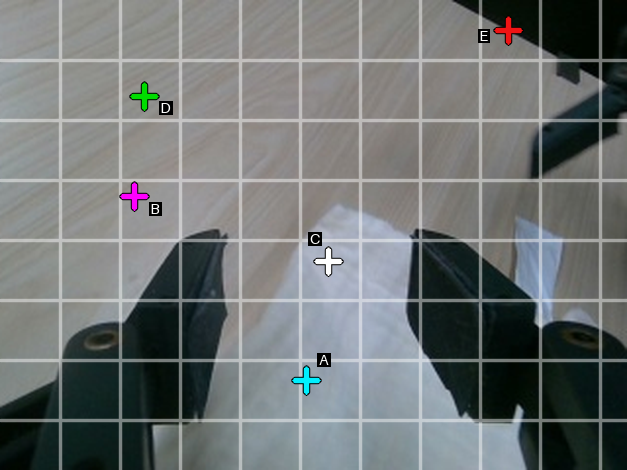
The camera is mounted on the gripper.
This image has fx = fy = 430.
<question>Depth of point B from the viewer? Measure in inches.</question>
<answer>7.3</answer>
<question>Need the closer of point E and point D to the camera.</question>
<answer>point D</answer>
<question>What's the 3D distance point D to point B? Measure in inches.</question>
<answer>2.8</answer>
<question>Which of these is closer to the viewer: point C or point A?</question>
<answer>point A</answer>
